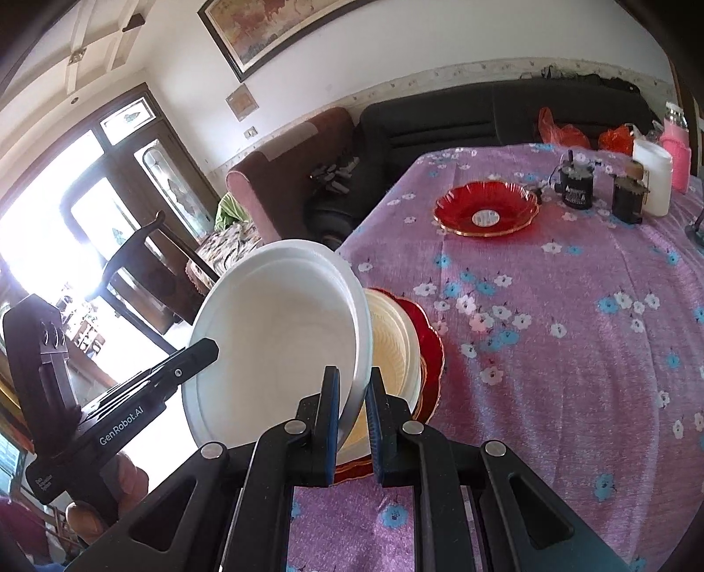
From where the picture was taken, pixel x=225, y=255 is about 1.861 meters away.
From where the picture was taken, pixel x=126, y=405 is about 0.094 meters away.
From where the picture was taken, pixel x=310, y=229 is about 1.430 meters away.
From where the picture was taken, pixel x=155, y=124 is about 1.965 meters away.
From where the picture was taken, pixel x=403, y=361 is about 0.171 meters away.
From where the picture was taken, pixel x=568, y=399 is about 0.158 meters away.
